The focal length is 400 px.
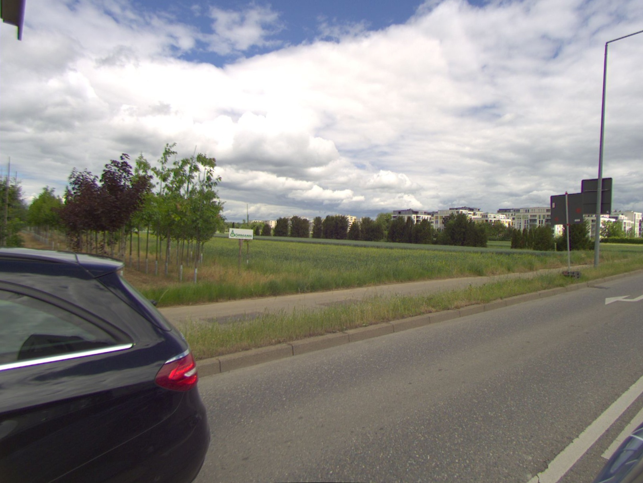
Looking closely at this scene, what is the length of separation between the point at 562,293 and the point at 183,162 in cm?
1426

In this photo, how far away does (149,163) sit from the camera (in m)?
21.3

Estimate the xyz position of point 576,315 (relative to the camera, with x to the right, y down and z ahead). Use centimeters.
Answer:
(501, 139, 786)

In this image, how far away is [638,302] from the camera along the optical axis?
369 inches

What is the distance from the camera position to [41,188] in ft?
150

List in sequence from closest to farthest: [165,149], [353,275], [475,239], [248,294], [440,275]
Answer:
[248,294] < [353,275] < [165,149] < [440,275] < [475,239]

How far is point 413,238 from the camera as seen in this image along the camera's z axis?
2776 inches

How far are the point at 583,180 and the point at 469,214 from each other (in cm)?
4580

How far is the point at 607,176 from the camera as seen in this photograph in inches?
708

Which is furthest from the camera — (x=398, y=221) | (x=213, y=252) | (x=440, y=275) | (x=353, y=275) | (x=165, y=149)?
(x=398, y=221)

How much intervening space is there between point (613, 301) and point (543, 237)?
49.4 m

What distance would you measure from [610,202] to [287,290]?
49.2 feet

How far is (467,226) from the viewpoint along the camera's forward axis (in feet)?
207

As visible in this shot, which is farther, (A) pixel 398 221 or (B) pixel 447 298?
(A) pixel 398 221

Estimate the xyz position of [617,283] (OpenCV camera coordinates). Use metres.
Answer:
(9.96, 1.36, 13.41)

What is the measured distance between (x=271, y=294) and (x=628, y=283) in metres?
12.2

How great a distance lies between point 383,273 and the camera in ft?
60.1

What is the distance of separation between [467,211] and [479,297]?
58.0 metres

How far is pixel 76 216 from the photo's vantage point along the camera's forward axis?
58.4 ft

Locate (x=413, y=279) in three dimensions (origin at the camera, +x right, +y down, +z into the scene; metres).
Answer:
(4.47, 1.79, 19.33)

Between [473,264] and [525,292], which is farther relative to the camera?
[473,264]

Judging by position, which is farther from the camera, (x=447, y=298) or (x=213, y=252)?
(x=213, y=252)

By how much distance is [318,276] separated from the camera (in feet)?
52.1
